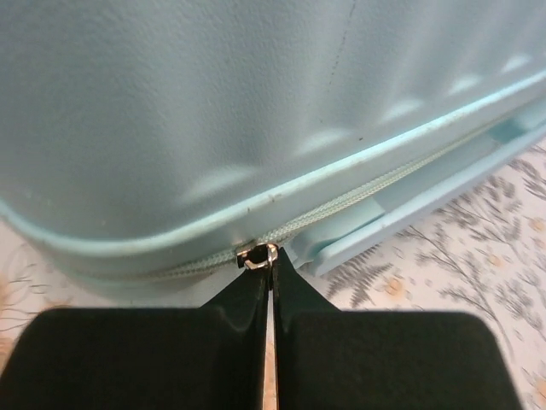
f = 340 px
The surface at x=57, y=135 sits 7.2cm from the camera.
Relative to the camera, the surface at x=268, y=113 is deeper than the surface at x=43, y=38 by 3.5cm.
By my estimate, the surface at x=138, y=98 is 7.5cm from the camera.
The camera is separated from the surface at x=144, y=255 by 10.3cm.
The depth of the surface at x=241, y=304 is 8.3cm.
The photo places the surface at x=137, y=223 at a depth of 9.7cm.
